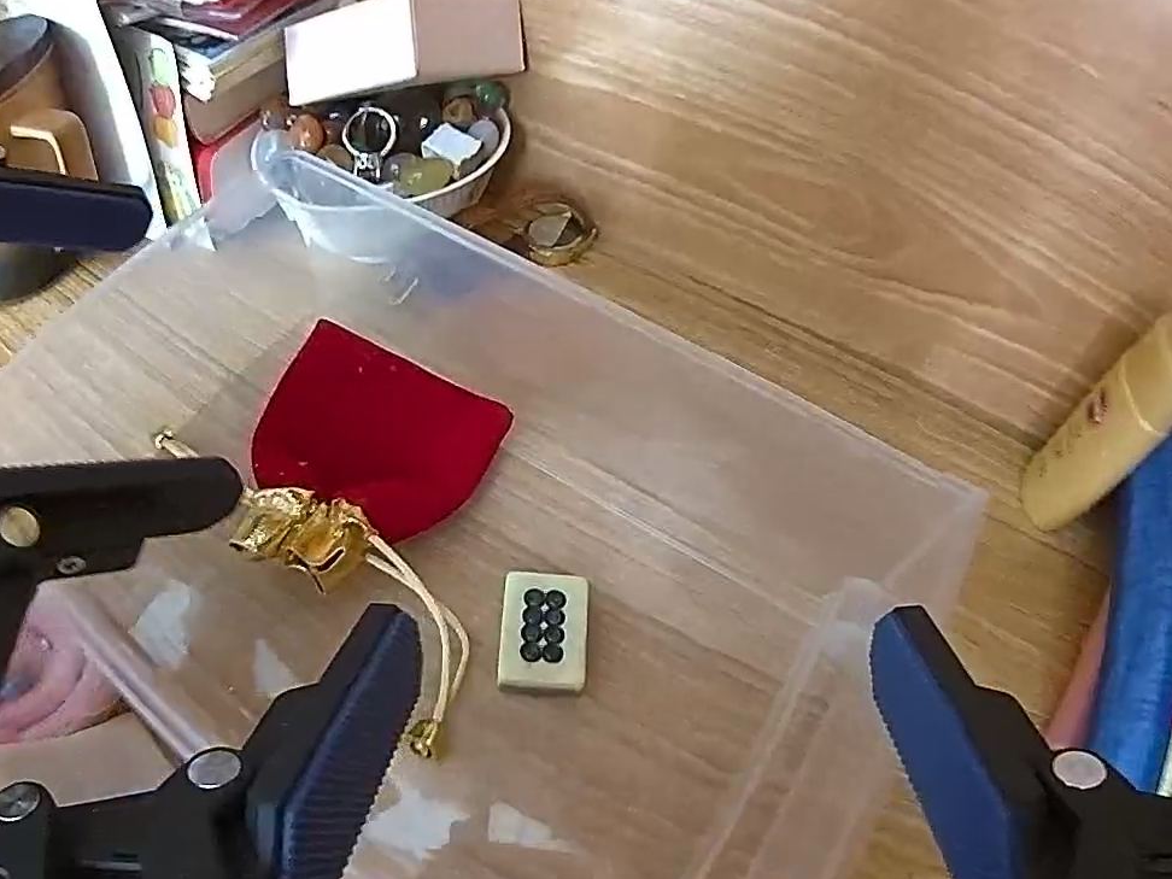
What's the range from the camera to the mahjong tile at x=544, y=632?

about 20.6 cm

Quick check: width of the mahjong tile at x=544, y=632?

about 2.5 cm

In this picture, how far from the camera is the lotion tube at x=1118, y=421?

about 23.0 cm

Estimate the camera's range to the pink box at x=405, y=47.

about 22.6 cm

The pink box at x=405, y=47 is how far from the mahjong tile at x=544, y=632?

about 19.9 cm

